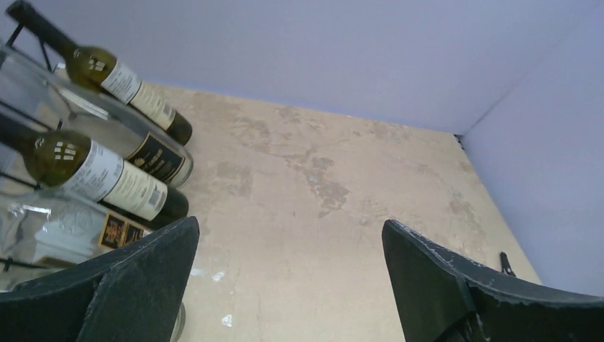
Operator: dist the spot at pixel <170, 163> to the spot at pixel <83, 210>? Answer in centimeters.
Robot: It's about 17.2cm.
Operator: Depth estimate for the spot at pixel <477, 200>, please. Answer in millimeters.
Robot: Around 872mm.
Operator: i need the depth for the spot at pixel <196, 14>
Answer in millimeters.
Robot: Somewhere near 625mm.
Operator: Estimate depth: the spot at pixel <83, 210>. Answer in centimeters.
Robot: Depth: 34.4cm.
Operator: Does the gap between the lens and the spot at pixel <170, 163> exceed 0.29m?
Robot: Yes.
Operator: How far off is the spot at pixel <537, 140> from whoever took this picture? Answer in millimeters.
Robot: Roughly 852mm from the viewpoint.
